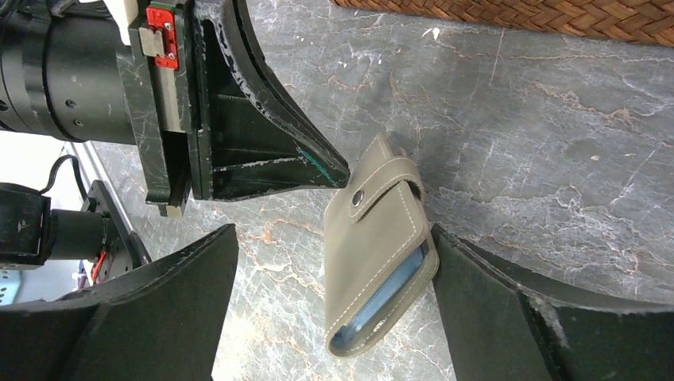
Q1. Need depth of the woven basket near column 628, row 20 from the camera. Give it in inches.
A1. 5.8 in

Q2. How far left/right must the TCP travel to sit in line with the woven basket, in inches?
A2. 5.1 in to the right

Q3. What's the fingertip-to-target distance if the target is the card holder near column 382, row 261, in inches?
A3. 1.0 in

